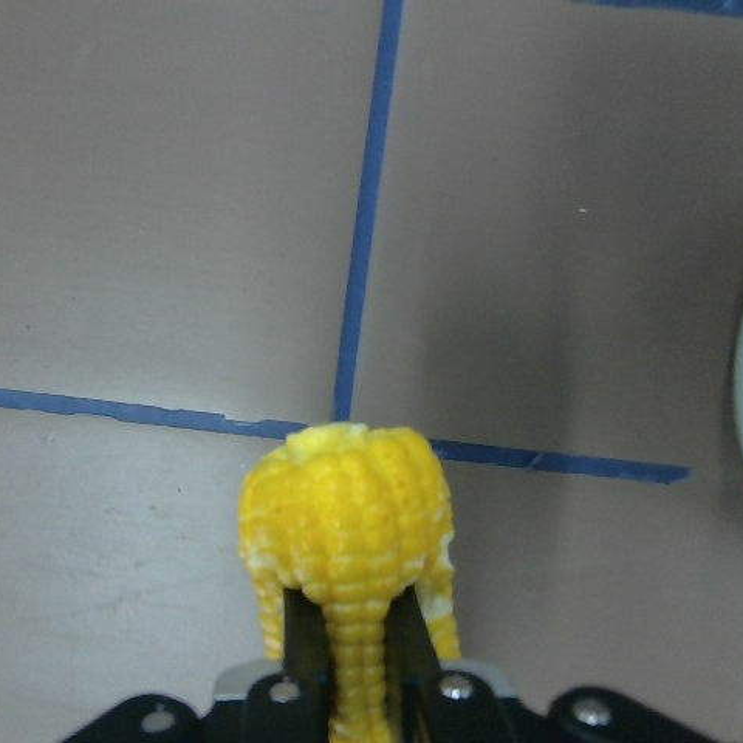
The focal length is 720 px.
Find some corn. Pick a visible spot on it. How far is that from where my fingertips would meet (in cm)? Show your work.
Where the fingertips would meet: pixel (347, 630), depth ≈ 16.0 cm
Corn: pixel (344, 506), depth ≈ 15.2 cm
Forward = object depth − fingertip depth = 15.2 − 16.0 = -0.8 cm
Right of the fingertips ≈ -0.1 cm
Down from the fingertips ≈ -2.9 cm
Distance = √(forward² + right² + down²) = √((-0.8)² + (-0.1)² + (-2.9)²) = 3.0 cm
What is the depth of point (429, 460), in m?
0.166
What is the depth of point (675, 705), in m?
0.416
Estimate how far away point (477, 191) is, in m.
0.397
